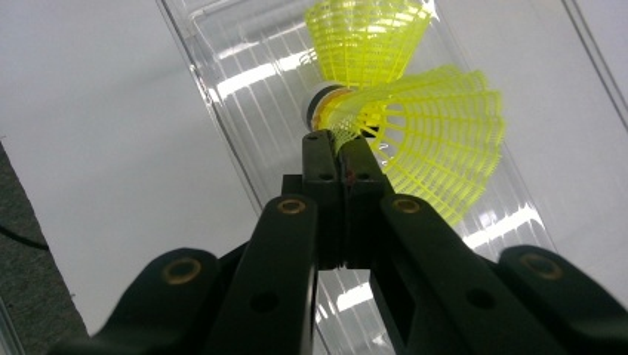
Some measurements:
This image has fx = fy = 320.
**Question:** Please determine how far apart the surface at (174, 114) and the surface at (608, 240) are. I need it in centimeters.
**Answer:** about 28.8 centimeters

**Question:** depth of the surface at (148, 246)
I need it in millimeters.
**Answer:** about 183 millimeters

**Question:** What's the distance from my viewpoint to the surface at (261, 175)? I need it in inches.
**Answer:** about 7.5 inches

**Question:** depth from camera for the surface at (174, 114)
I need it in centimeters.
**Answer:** about 18.9 centimeters

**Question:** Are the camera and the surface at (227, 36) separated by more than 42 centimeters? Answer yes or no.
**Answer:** no

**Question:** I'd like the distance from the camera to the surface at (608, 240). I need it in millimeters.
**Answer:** about 211 millimeters

